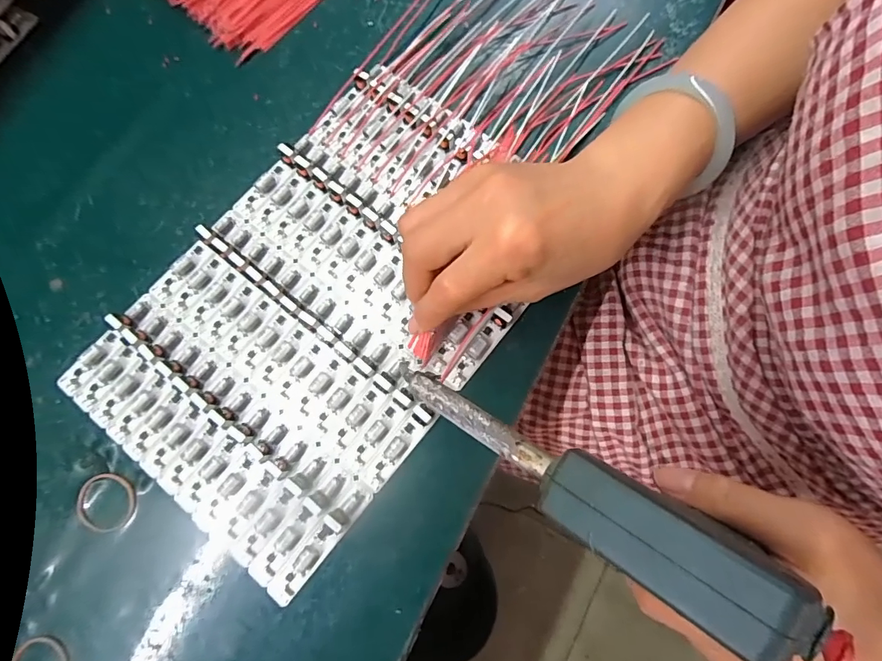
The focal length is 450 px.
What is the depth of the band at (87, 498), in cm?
25.6
